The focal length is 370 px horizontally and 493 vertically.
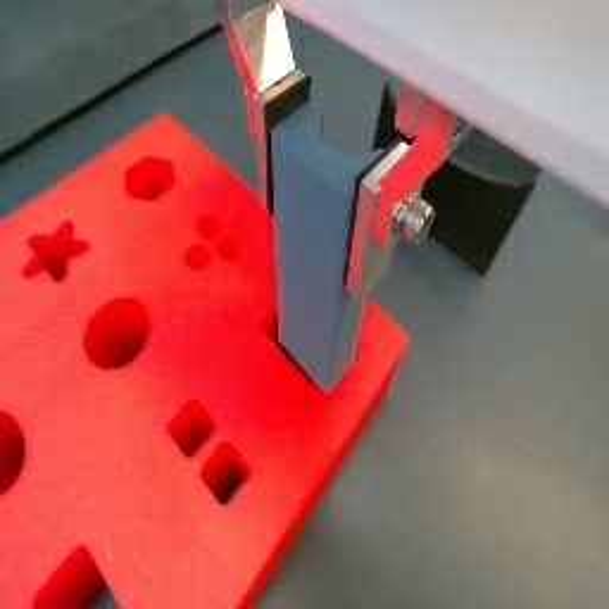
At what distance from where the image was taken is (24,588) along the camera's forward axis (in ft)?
0.492

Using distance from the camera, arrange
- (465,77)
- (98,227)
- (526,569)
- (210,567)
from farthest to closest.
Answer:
(98,227) → (526,569) → (210,567) → (465,77)

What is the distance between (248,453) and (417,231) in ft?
0.380

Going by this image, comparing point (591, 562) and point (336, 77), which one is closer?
point (591, 562)

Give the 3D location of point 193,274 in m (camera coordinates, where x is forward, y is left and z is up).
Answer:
(0.223, 0.062, 0.015)

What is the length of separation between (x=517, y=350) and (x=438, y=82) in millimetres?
246

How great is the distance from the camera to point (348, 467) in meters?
0.228

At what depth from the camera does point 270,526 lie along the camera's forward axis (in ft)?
0.541

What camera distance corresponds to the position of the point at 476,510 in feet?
0.723

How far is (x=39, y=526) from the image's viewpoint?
16.0 centimetres

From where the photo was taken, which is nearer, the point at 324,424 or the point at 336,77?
the point at 324,424

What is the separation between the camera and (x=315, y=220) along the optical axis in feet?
0.418

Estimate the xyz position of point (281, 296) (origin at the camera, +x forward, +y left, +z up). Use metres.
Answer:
(0.170, 0.007, 0.004)

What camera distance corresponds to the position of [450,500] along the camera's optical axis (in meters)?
0.222

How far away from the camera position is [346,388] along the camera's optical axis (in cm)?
19.6

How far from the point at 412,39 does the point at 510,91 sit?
0.021 m

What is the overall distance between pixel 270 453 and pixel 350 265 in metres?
0.088

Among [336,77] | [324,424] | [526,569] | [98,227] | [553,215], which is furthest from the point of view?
[336,77]

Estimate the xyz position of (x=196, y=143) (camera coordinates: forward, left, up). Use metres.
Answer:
(0.273, 0.074, 0.090)

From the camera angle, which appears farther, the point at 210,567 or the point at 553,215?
the point at 553,215

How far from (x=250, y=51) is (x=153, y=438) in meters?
0.137

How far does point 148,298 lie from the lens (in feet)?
0.701

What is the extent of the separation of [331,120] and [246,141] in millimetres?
90
